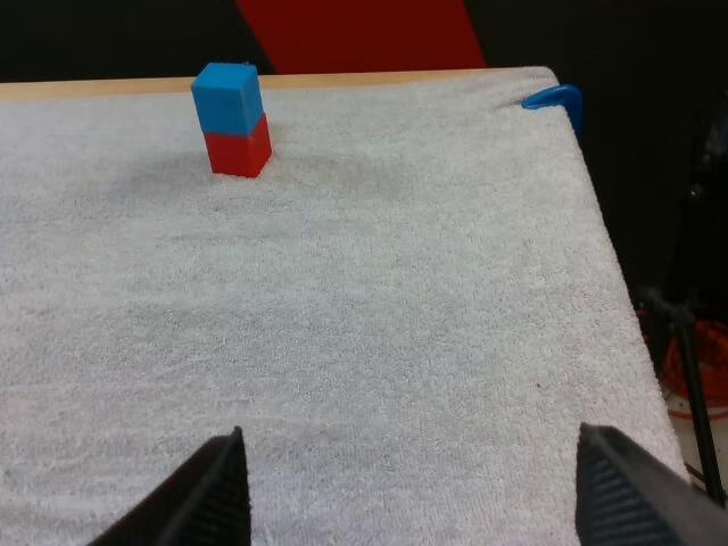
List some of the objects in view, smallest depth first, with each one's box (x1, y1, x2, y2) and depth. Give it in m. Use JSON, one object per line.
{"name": "white towel", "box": [0, 68, 684, 546], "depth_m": 0.444}
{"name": "blue cube", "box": [192, 63, 263, 136], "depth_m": 0.524}
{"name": "red cube", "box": [204, 114, 272, 177], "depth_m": 0.560}
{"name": "blue plastic clamp", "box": [521, 84, 582, 134], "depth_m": 0.634}
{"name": "black metal stand", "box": [637, 91, 728, 506], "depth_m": 0.857}

